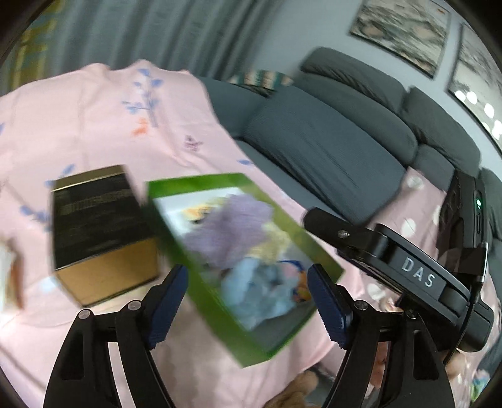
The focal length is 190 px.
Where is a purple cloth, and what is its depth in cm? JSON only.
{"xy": [229, 231], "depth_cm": 22.2}
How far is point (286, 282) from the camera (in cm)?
21.6
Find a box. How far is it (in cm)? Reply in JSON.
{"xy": [103, 241], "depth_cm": 14.4}
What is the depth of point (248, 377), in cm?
17.1
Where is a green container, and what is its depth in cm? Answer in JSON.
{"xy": [257, 346], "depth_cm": 14.3}
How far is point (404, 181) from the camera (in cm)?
55.5
